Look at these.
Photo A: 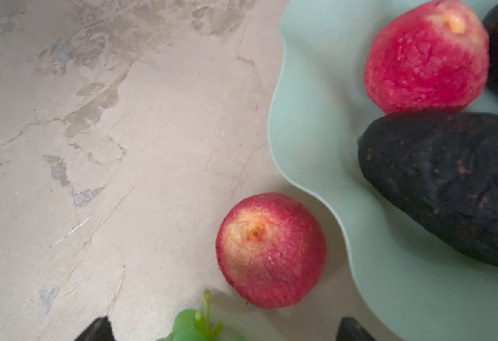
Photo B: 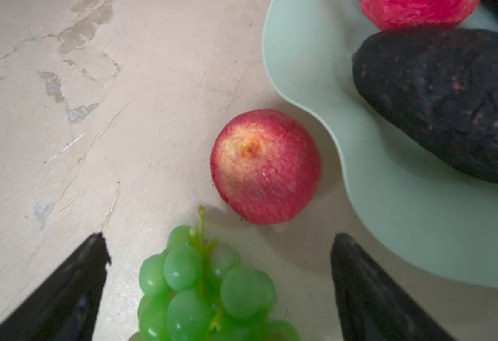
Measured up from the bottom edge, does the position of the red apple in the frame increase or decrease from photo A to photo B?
increase
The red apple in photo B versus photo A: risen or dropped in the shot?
risen
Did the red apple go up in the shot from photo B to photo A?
no
